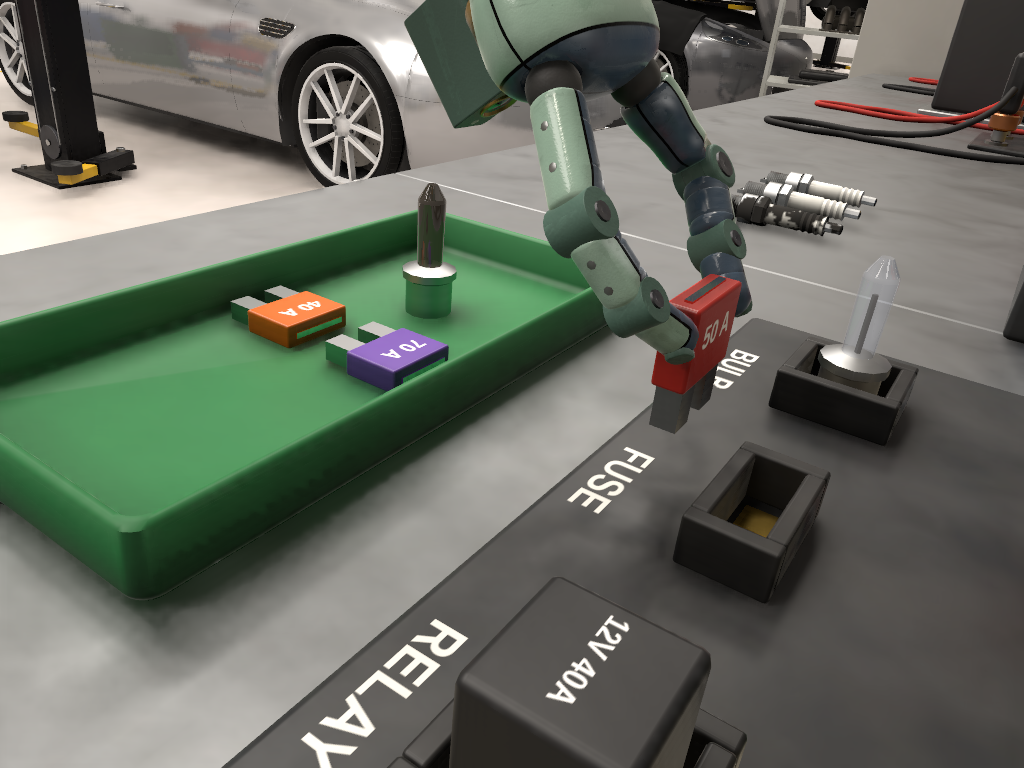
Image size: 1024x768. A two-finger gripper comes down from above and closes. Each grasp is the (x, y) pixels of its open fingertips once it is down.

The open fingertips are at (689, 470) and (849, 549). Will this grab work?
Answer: Yes

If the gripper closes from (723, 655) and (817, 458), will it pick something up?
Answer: Yes

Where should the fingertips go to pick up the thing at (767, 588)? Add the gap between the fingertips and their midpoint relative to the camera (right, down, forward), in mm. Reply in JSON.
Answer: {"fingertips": [[666, 490], [847, 569]], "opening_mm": 46, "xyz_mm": [59, 35, 193]}

